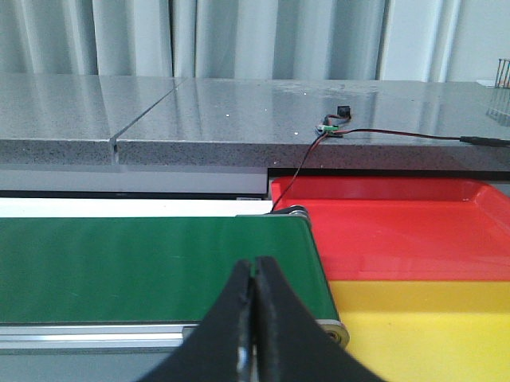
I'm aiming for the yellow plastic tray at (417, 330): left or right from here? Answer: The answer is right.
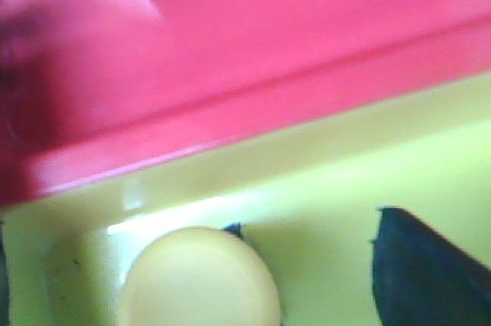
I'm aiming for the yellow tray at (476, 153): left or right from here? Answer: The answer is right.
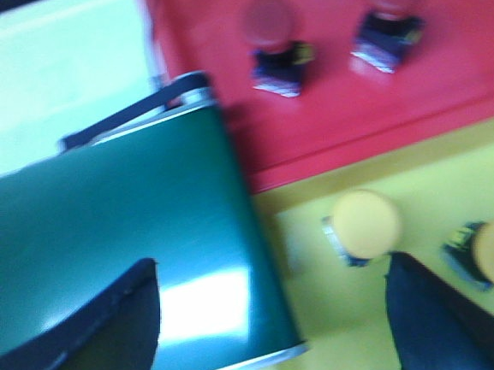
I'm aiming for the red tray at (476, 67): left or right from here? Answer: The answer is right.
